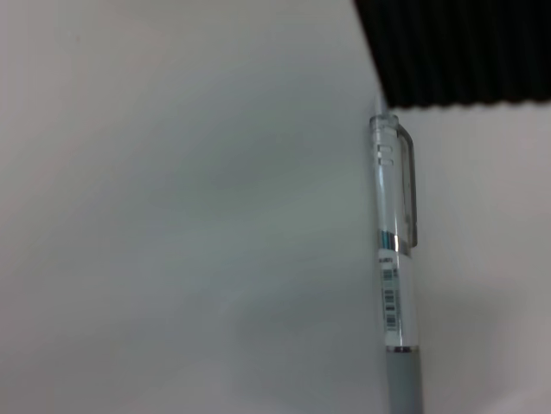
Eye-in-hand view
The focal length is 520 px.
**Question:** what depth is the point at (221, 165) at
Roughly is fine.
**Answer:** 20 cm.

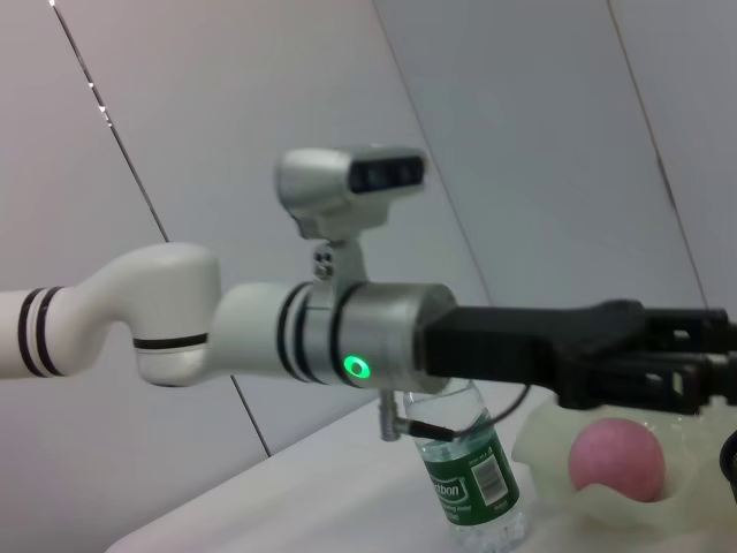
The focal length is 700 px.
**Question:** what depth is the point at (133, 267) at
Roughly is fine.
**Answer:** 47 cm.

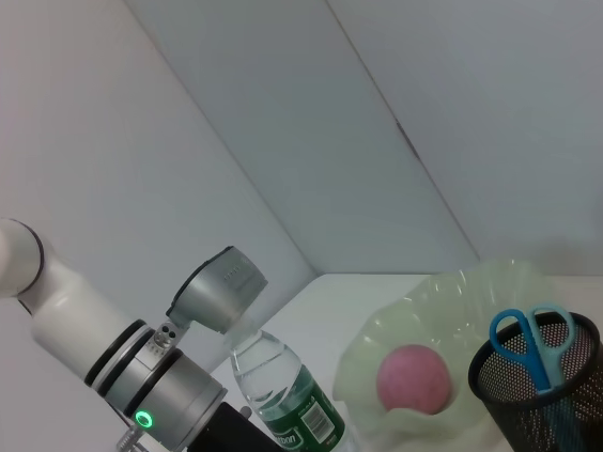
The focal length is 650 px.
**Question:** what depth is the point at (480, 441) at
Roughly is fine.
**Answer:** 51 cm.

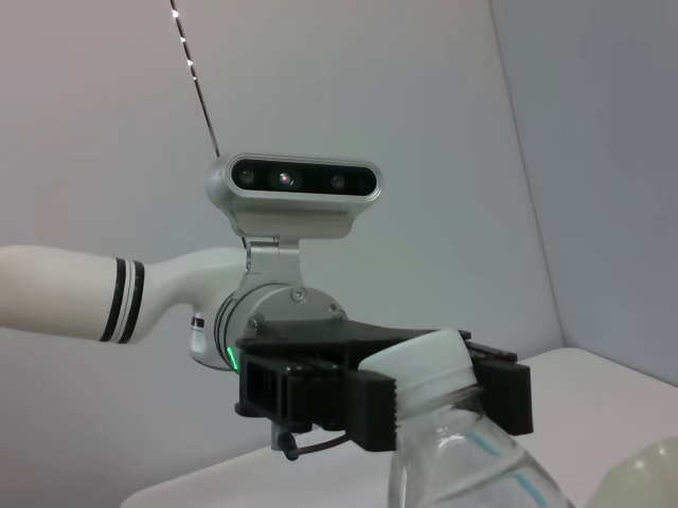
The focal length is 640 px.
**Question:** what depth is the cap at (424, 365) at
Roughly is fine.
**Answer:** 23 cm.

